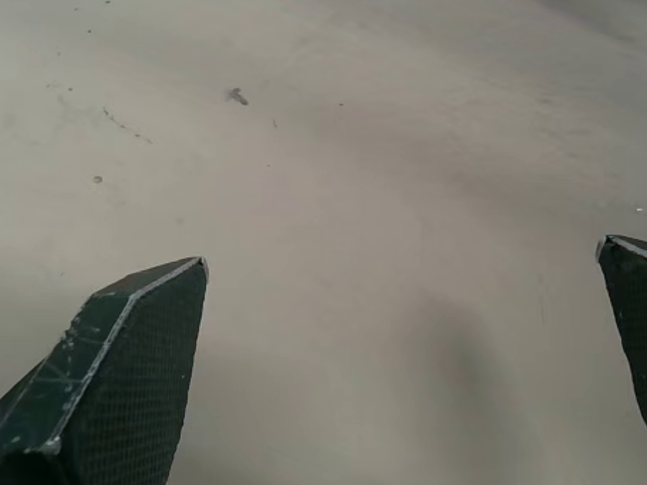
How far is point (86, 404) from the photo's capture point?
6.2 cm

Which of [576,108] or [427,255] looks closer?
[427,255]

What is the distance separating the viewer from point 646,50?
0.229m

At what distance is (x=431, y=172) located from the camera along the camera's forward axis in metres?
0.164

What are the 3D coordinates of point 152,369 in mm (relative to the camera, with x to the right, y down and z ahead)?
(-23, 17, 78)

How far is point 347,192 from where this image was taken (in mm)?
155

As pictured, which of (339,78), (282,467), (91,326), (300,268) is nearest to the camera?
(91,326)

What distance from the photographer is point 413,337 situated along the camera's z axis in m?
0.129

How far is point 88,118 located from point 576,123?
157 mm

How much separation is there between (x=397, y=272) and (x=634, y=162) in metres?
0.101

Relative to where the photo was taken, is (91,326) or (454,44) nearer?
(91,326)

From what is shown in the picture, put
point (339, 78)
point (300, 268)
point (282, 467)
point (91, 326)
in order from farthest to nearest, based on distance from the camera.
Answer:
point (339, 78)
point (300, 268)
point (282, 467)
point (91, 326)

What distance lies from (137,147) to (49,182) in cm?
2.4

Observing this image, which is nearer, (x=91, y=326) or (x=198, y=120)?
(x=91, y=326)

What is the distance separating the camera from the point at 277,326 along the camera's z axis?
126 millimetres

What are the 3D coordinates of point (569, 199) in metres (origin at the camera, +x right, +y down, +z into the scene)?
(0.074, -0.013, 0.165)

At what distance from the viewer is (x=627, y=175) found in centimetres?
17.6

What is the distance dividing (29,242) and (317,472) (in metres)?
0.084

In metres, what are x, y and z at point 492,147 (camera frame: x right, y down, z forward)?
(0.054, -0.030, 0.175)

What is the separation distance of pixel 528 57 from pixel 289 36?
0.092 metres

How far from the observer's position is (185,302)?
0.299 ft

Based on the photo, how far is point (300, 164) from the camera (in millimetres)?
159
